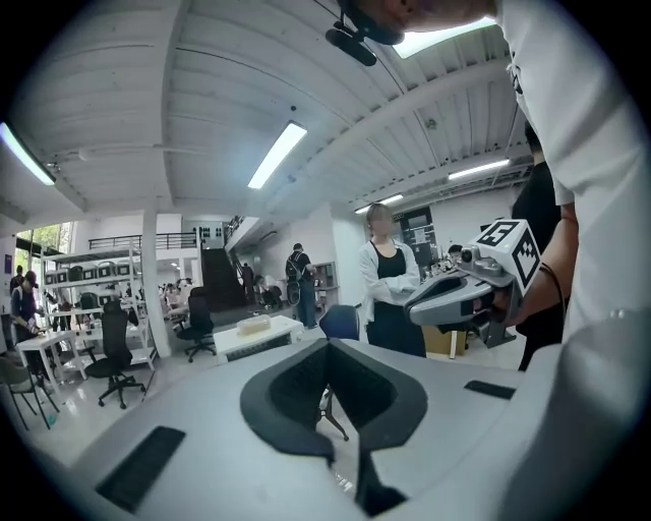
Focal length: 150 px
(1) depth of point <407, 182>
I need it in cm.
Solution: Roughly 300.9 cm.
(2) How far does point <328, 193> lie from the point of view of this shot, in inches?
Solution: About 138.9 in from the camera.
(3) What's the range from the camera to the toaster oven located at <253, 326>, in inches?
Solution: 27.1 in from the camera.
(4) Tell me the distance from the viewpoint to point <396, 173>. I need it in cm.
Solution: It's 280.1 cm away.
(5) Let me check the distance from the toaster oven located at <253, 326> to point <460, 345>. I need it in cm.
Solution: They're about 202.7 cm apart.
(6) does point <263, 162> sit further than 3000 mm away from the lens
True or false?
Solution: False
